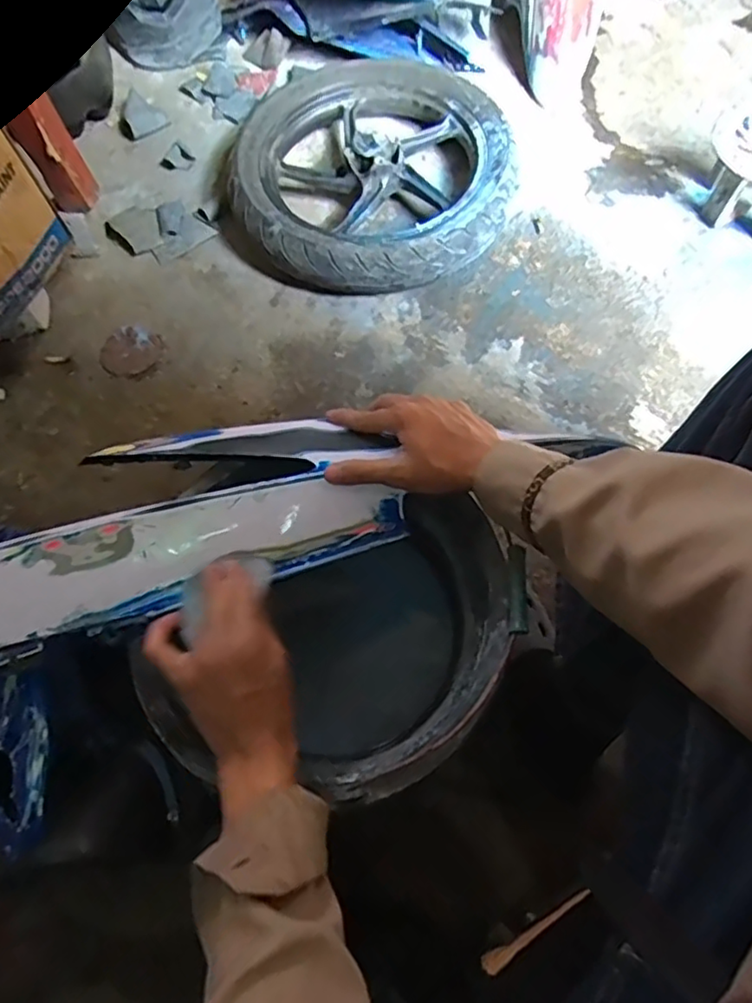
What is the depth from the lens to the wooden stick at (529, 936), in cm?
49.6
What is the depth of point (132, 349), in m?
0.956
